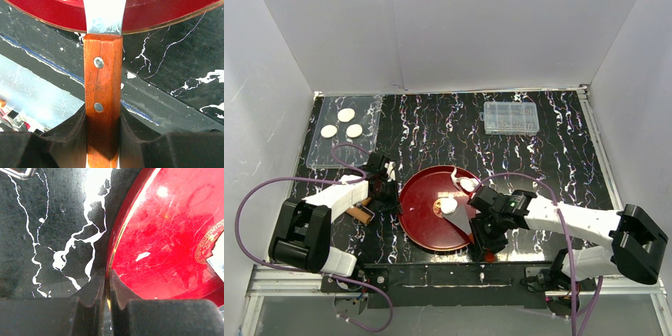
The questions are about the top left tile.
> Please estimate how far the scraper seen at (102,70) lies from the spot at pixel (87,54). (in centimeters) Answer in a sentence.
The direct distance between the scraper seen at (102,70) and the spot at pixel (87,54) works out to 1.2 centimeters.
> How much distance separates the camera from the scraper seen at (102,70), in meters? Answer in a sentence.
Looking through the camera, the scraper seen at (102,70) is about 0.089 meters away.
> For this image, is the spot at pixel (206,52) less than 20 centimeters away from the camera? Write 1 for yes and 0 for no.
1
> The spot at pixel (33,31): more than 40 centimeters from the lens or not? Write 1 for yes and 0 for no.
0
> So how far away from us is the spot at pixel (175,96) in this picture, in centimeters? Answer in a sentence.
Along the camera's viewing axis, the spot at pixel (175,96) is 17.7 centimeters out.
